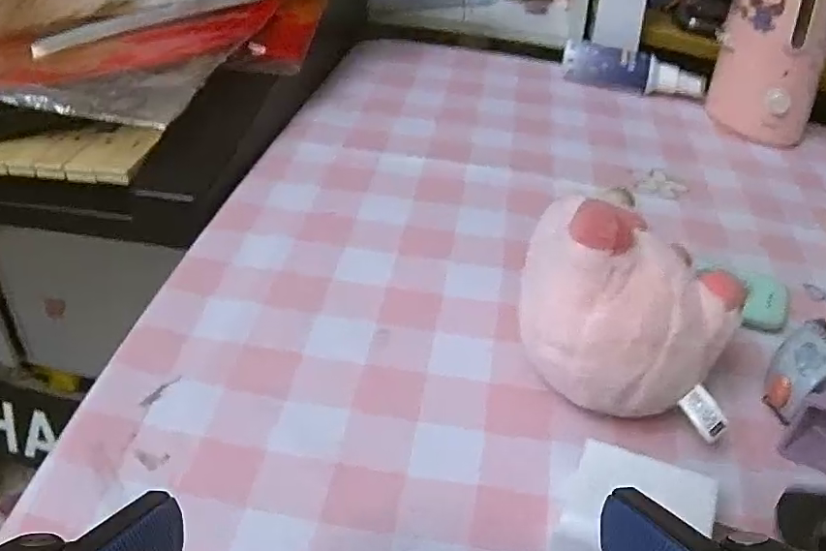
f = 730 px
> Jaw opening for the pink plush paw seen at <625, 316>?
(a) 4cm
(b) 6cm
(c) 12cm
(d) 9cm
(d)
> Do you think the pink dispenser seen at <775, 35> or the spray bottle seen at <625, 69> is closer to the camera?
(a) the spray bottle
(b) the pink dispenser
(b)
> Is it the pink checked cloth seen at <353, 277> or the pink plush paw seen at <625, 316> that's closer to the camera?
(a) the pink checked cloth
(b) the pink plush paw
(b)
